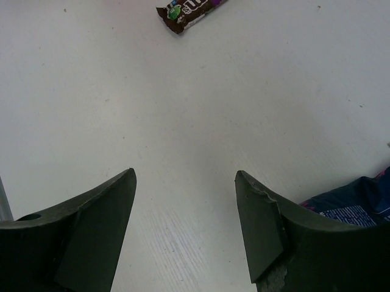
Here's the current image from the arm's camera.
> How far forward, along the gripper's axis, is the dark blue snack bag located at (x=357, y=203) from the tips of the jaws? Measure in centimetres.
~2.1 cm
> gripper has to go right for the dark blue snack bag located at (x=357, y=203)? Yes or no?
yes
